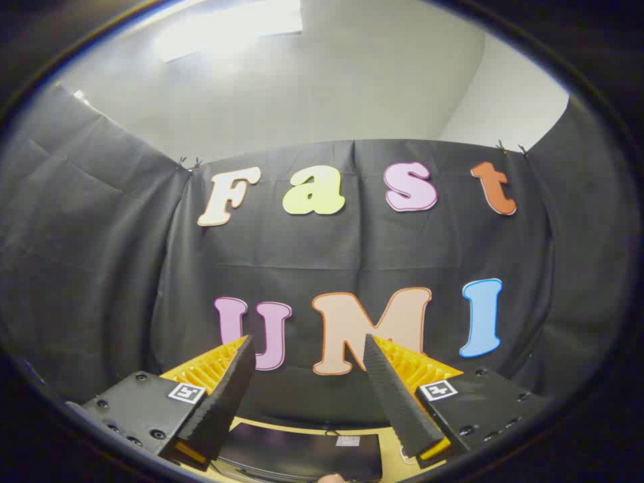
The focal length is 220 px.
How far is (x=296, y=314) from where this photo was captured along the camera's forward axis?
25.08 inches

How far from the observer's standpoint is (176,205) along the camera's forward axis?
85.0 cm

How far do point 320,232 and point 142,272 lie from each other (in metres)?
0.729

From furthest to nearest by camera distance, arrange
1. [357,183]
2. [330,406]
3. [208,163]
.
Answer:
1. [208,163]
2. [357,183]
3. [330,406]

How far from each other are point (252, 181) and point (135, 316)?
0.805 m

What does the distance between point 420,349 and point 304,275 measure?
0.453m

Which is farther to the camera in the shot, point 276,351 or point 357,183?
point 357,183

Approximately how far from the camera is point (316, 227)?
727 mm

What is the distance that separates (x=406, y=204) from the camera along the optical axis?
0.708m

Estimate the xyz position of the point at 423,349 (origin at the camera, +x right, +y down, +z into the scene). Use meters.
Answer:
(0.310, 0.367, 0.533)

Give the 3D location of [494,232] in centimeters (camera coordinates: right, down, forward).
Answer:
(62.3, -4.6, 61.6)

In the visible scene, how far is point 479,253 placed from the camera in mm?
603

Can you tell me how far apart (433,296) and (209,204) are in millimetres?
935

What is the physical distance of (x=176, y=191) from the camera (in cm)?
86.0

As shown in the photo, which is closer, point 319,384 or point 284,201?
point 319,384

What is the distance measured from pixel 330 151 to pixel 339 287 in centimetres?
61.8

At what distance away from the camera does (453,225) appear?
65.2cm

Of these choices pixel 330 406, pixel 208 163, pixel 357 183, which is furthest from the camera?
pixel 208 163

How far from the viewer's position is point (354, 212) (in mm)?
723

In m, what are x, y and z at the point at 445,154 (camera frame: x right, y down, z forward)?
(0.530, -0.429, 0.764)

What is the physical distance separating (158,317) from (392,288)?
89.5 centimetres

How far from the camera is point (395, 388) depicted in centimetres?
7.3

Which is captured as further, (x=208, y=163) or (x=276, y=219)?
(x=208, y=163)
